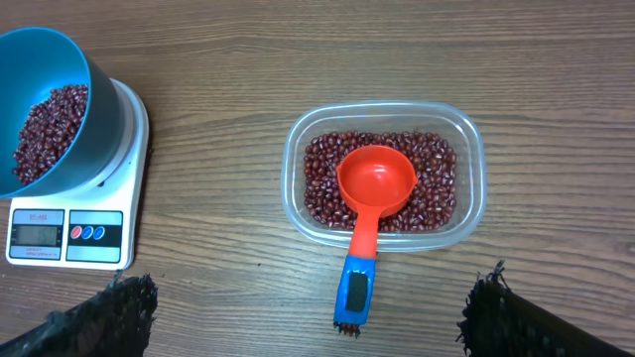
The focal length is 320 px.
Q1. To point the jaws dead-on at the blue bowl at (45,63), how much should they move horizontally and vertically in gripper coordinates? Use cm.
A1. left by 29.5, up by 3.9

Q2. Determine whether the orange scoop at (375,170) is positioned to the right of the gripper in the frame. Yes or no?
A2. Yes.

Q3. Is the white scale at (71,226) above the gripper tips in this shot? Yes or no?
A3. Yes.

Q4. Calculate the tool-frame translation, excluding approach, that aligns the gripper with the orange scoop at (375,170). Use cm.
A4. right by 5.5, down by 4.6

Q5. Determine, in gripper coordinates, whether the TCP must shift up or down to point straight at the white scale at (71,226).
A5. down

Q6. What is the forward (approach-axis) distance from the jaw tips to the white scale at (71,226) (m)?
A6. 0.225

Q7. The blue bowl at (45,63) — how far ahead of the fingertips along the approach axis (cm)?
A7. 29.2

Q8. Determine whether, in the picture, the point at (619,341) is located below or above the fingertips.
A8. Below.

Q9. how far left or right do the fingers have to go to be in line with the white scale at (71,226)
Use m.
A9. left by 0.271

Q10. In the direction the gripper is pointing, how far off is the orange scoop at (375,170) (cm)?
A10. 20.1

